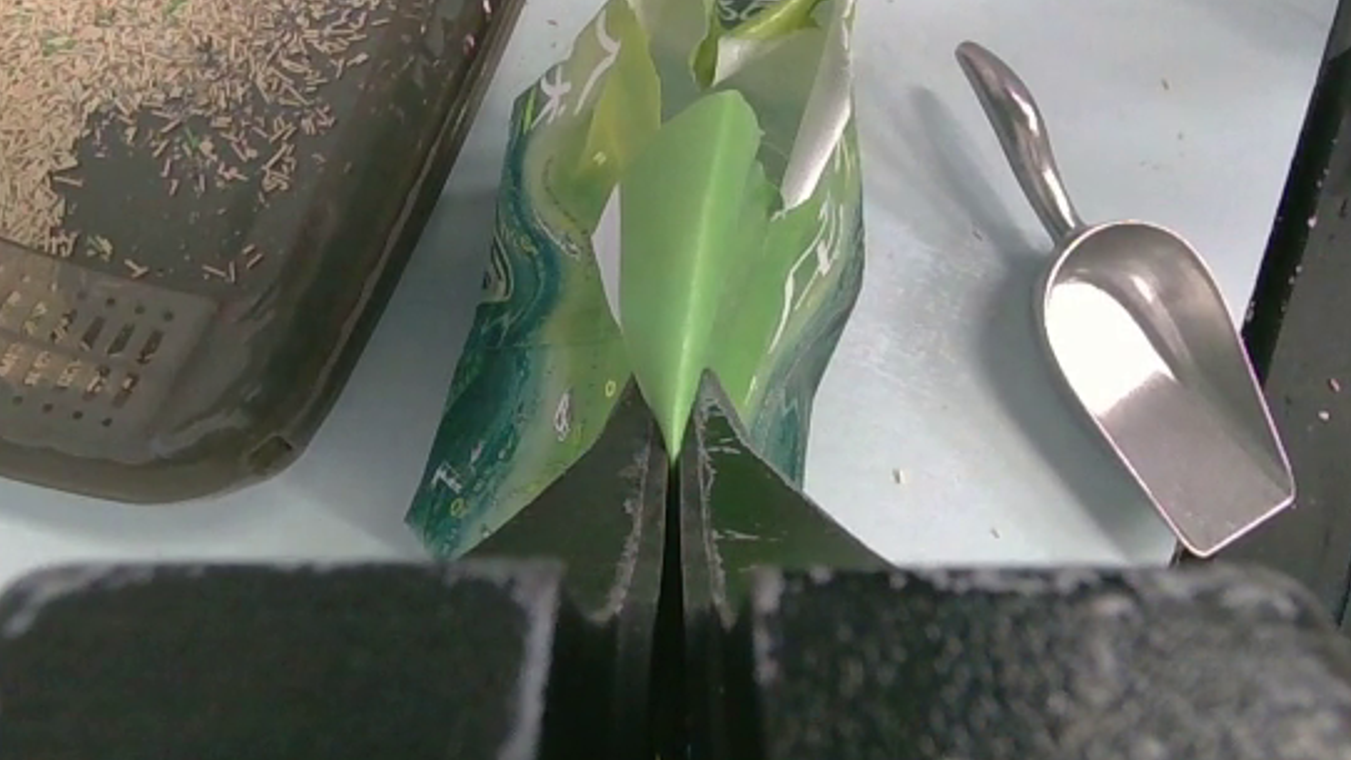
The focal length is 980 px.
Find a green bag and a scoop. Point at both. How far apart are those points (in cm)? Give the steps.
Green bag: pixel (676, 240), depth ~ 14.1 cm
Scoop: pixel (1137, 327), depth ~ 43.7 cm
Gap in the image plane ~ 20.7 cm
Depth gap = 43.7 - 14.1 = 29.6 cm
Distance = sqrt(gap in the image plane**2 + depth gap**2) = sqrt(20.7**2 + 29.6**2) = 36.1 cm
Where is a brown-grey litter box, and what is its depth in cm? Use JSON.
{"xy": [63, 372], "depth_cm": 31.8}
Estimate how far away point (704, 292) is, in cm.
13.8
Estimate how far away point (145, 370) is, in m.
0.318
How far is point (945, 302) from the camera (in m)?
0.434
